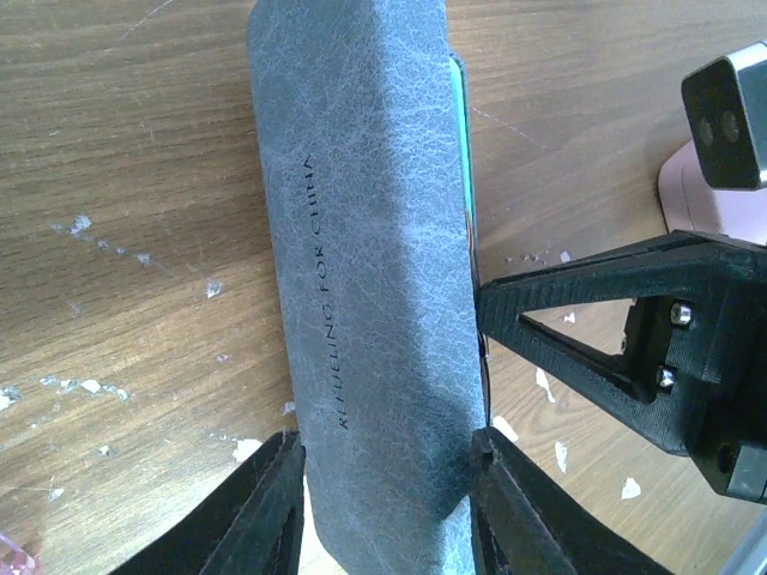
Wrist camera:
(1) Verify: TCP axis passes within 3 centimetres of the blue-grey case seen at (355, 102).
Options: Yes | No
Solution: No
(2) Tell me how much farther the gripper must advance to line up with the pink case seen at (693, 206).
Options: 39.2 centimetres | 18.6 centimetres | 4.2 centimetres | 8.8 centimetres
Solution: 18.6 centimetres
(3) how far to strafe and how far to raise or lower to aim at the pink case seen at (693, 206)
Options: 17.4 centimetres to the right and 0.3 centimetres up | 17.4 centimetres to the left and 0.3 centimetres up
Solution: 17.4 centimetres to the right and 0.3 centimetres up
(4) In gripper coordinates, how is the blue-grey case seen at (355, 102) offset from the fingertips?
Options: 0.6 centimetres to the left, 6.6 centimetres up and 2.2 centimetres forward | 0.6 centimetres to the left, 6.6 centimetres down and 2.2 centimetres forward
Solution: 0.6 centimetres to the left, 6.6 centimetres up and 2.2 centimetres forward
